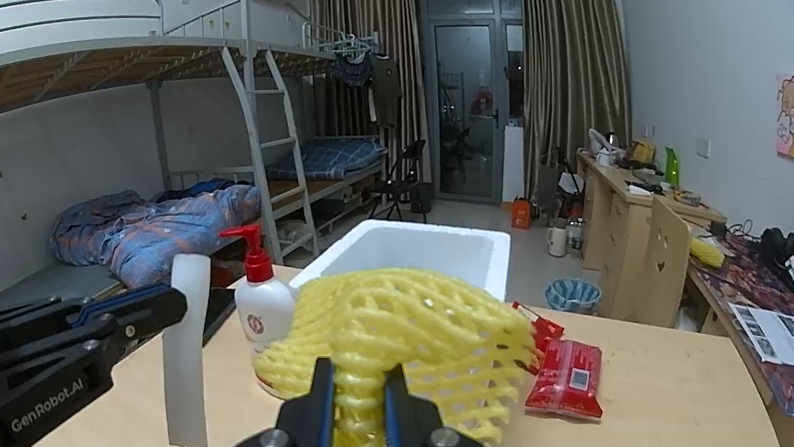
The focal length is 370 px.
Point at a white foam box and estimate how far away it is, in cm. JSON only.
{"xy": [470, 254], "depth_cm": 38.5}
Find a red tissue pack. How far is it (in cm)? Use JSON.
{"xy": [566, 384], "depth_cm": 32.6}
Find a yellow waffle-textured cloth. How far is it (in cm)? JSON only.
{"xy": [461, 346], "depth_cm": 12.0}
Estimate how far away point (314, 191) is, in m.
2.708
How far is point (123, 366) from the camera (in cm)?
44.1
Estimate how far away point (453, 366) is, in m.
0.121
